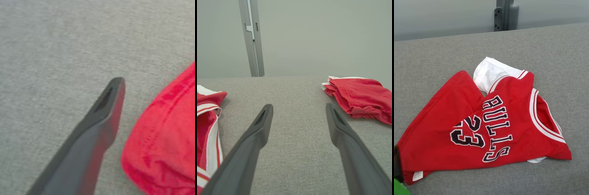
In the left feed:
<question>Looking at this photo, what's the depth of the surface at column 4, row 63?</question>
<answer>about 20.3 cm</answer>
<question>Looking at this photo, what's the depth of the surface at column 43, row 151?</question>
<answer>about 17.0 cm</answer>
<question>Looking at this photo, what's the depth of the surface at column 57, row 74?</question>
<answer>about 19.4 cm</answer>
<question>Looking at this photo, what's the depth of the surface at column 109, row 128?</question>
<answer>about 8.9 cm</answer>
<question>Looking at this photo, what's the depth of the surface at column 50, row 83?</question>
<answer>about 19.1 cm</answer>
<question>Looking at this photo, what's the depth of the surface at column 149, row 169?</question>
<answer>about 14.9 cm</answer>
